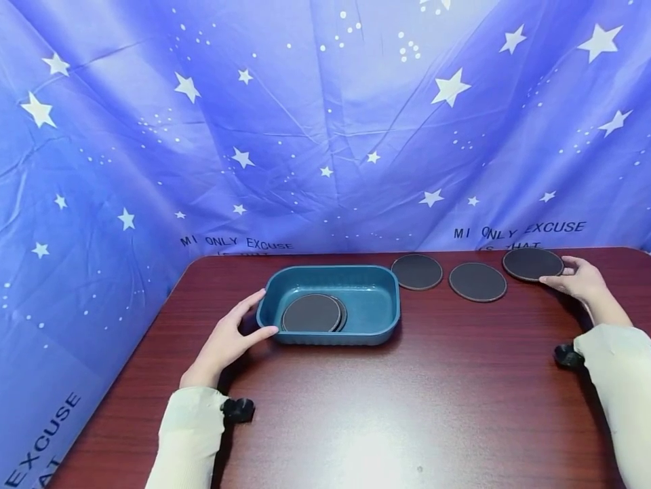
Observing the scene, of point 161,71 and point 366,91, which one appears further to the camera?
point 161,71

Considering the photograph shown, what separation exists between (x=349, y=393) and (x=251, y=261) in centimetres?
41.5

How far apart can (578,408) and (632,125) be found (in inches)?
18.57

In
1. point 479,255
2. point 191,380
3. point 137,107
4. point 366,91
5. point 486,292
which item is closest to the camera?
point 366,91

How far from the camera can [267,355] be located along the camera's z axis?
0.560 metres

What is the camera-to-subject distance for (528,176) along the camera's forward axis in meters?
0.533

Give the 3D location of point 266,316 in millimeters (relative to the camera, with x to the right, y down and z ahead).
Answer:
(-112, 156, 626)

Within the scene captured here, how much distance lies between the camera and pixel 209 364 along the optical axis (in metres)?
0.482

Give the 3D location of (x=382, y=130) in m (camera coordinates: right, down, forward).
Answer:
(0.084, -0.184, 0.455)

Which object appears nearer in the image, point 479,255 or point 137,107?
point 137,107

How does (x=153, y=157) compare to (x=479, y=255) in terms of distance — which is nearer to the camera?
(x=153, y=157)

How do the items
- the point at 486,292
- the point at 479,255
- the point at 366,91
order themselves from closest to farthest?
the point at 366,91
the point at 486,292
the point at 479,255

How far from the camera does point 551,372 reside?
0.456 m

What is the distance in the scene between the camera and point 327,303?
608 mm

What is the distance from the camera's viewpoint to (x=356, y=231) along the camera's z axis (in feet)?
2.131

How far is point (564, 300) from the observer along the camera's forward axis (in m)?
0.535

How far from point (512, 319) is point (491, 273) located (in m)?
0.111

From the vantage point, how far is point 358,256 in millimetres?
732

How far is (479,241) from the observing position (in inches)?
25.75

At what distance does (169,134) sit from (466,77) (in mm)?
468

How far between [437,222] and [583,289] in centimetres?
27.6

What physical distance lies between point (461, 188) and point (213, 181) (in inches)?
18.65

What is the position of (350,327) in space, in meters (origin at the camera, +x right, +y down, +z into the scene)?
(0.046, 0.162, 0.555)
